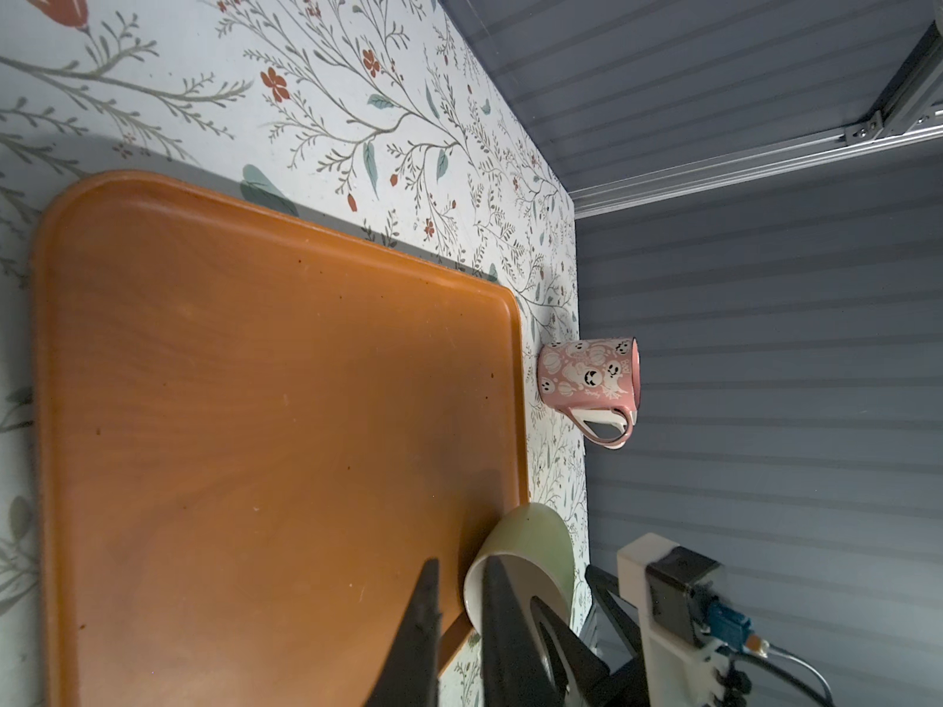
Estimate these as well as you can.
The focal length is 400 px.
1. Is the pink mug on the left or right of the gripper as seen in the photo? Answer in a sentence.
In the photo, the pink mug is found to the right of the gripper.
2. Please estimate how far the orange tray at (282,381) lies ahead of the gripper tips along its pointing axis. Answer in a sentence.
The approach-axis offset between the TCP and the orange tray is 9.9 centimeters.
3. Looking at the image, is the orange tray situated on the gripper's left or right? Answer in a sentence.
To center on the orange tray, the arm must translate left.
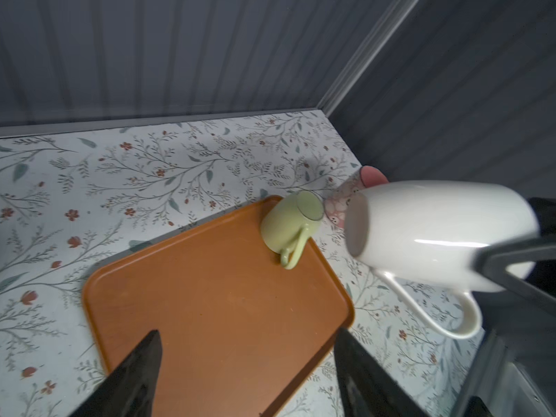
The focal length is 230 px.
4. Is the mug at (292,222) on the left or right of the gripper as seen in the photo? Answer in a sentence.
In the photo, the mug at (292,222) is found to the right of the gripper.
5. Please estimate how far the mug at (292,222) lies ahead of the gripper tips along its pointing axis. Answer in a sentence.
The approach-axis offset between the TCP and the mug at (292,222) is 25.9 centimeters.
